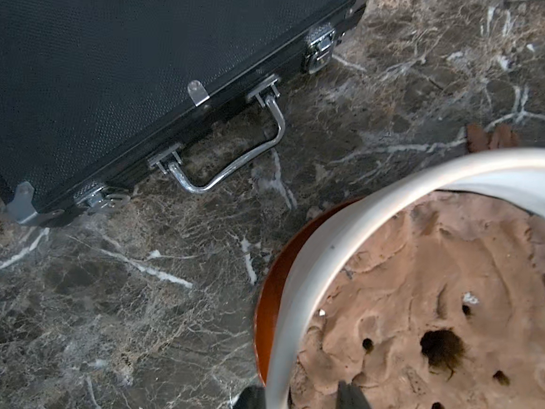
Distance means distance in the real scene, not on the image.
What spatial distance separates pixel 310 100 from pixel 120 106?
0.154m

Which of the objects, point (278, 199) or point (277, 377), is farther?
point (278, 199)

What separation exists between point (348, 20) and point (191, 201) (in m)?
0.195

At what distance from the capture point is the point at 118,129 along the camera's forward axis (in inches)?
9.24

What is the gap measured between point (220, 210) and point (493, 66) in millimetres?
286

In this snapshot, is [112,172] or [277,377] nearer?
[277,377]

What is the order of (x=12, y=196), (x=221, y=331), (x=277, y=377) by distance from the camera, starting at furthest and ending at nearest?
1. (x=221, y=331)
2. (x=12, y=196)
3. (x=277, y=377)

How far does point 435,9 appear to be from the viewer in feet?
0.961

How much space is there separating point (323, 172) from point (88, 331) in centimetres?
24.5

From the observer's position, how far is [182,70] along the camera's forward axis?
0.236 m

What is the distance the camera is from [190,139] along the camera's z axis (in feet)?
0.911

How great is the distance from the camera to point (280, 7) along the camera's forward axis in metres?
0.235

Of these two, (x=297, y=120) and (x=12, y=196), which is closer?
(x=12, y=196)

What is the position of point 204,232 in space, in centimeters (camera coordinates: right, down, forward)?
(-5.9, 2.4, 28.9)

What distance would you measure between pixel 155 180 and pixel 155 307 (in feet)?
0.347

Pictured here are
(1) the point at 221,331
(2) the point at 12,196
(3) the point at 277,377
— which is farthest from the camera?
(1) the point at 221,331

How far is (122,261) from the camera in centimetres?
29.1

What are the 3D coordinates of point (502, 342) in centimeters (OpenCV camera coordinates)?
(10.3, 5.8, 13.0)

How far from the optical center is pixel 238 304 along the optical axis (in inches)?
11.15

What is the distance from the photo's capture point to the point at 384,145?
287mm

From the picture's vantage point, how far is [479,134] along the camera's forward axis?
0.284 meters

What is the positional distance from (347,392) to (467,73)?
309mm

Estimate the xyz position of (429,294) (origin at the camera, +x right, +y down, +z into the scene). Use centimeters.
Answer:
(7.1, 3.8, 13.5)
